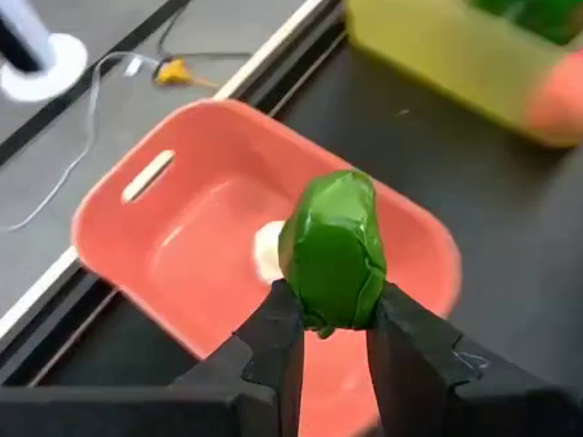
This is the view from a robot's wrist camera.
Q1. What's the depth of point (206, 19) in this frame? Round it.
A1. 1.51 meters

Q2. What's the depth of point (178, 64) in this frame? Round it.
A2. 1.40 meters

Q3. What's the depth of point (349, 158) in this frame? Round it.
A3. 0.26 meters

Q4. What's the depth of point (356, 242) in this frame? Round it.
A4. 0.08 meters

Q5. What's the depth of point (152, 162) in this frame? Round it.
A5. 0.21 meters

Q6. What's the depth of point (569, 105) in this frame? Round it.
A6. 0.22 meters

